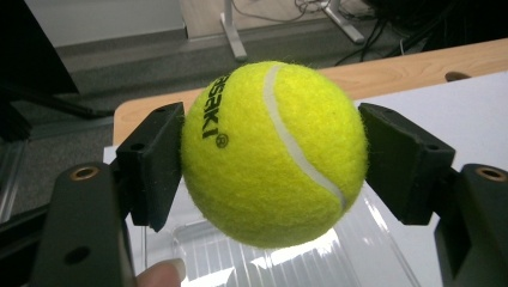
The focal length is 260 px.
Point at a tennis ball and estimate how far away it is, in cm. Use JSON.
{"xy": [273, 141], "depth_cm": 6.3}
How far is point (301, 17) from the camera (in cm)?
197.0
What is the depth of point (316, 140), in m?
0.07
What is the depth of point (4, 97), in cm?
100.3
